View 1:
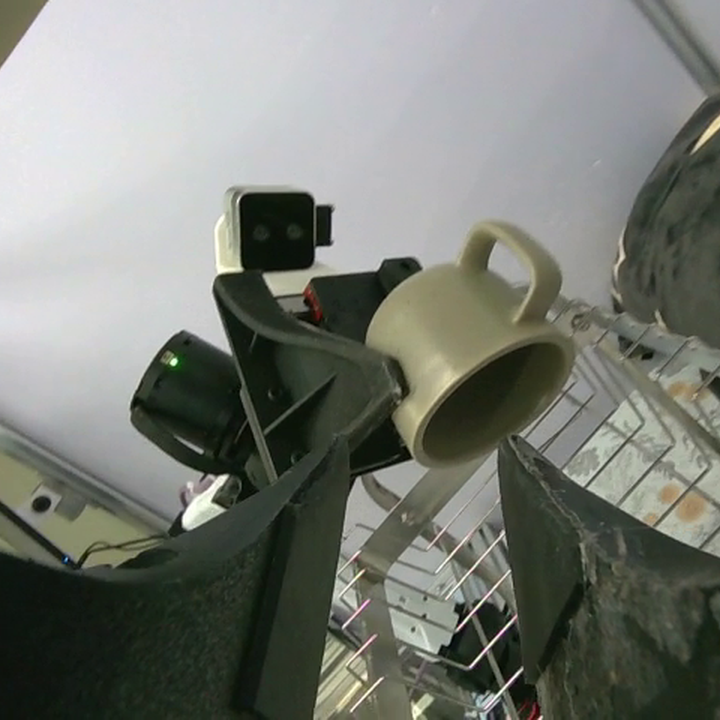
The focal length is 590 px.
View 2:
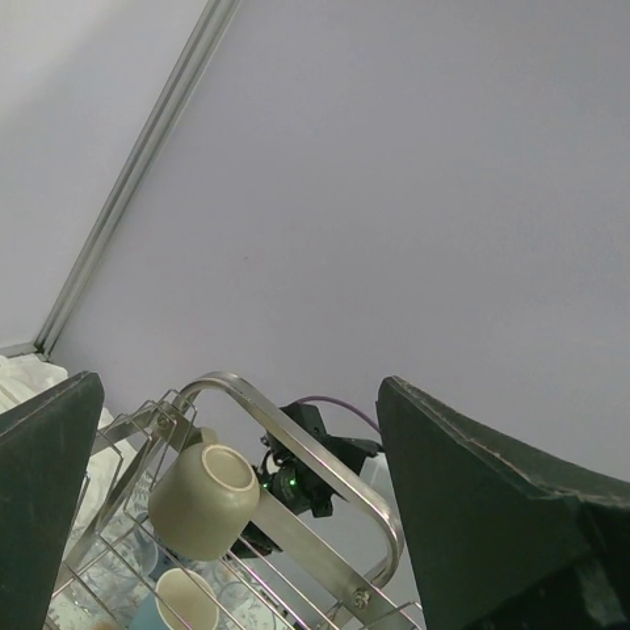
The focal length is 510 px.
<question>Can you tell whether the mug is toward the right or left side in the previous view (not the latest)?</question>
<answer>right</answer>
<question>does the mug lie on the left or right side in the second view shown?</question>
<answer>left</answer>
